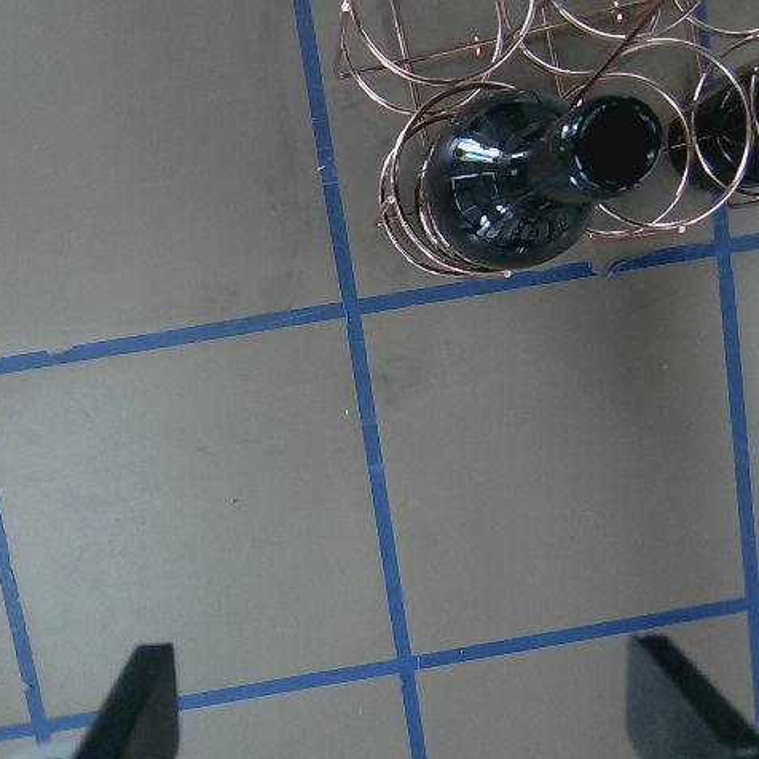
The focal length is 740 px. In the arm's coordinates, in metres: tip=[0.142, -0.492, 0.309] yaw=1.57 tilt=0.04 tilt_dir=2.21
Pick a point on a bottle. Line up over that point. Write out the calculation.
Bottle: at (520, 168)
Going straight down, the gripper lands at: (348, 439)
Offset right in the picture ≈ 0.058 m
Offset up in the picture ≈ 0.127 m
Picture right, in the arm's axes = (cos(yaw), sin(yaw)) = (cos(1.57), sin(1.57)) = (0.001, 1.000)
Picture up, in the arm's axes = (-sin(yaw), cos(yaw)) = (-1.000, 0.001)
Move = offset right · picture right + offset up · picture up = 0.058 · (0.001, 1.000) + 0.127 · (-1.000, 0.001) = (-0.127, 0.058) m
New position = tip + move = (0.142, -0.492) + (-0.127, 0.058) = (0.015, -0.434) m
Length of the move = √((-0.127)² + 0.058²) = 0.140 m
Lined up to begin with (within 0.02 m)? 0.140 ≥ 0.02, so no
